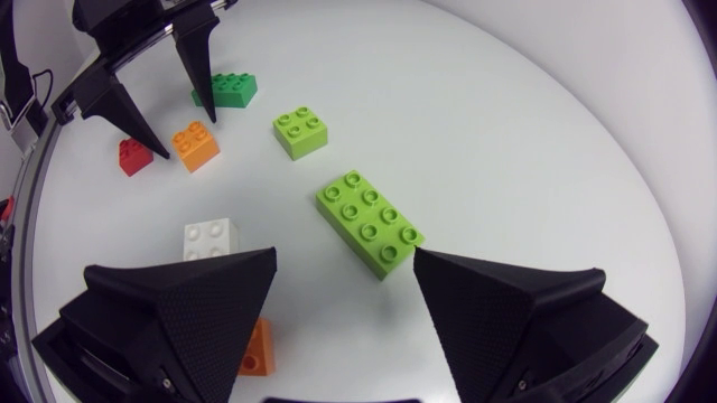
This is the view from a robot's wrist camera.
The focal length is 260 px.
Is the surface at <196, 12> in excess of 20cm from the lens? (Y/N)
N.
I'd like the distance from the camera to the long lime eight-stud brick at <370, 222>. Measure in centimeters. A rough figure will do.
14cm.
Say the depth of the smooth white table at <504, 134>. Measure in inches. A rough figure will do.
9in.
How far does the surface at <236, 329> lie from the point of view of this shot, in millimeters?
73mm.
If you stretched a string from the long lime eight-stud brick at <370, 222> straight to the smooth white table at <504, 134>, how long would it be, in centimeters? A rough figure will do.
18cm.
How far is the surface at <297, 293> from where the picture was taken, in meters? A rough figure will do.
0.14m.
